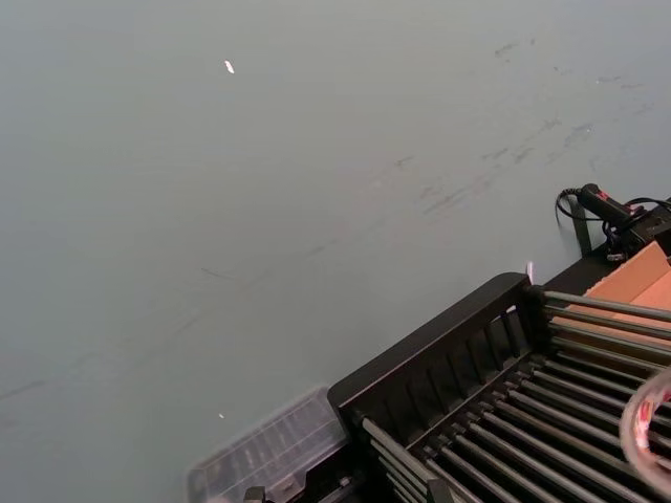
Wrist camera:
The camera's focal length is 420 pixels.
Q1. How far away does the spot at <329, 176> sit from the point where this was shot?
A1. Roughly 403 millimeters from the viewpoint.

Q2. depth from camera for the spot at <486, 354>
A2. Its depth is about 428 millimeters.

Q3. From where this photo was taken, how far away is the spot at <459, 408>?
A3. Maybe 411 millimeters.

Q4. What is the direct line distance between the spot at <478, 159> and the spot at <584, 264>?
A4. The distance is about 240 millimeters.

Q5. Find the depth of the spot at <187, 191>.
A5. 362 millimeters or so.

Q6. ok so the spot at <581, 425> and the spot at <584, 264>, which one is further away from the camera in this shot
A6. Probably the spot at <584, 264>.

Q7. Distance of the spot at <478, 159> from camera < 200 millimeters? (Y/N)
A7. N

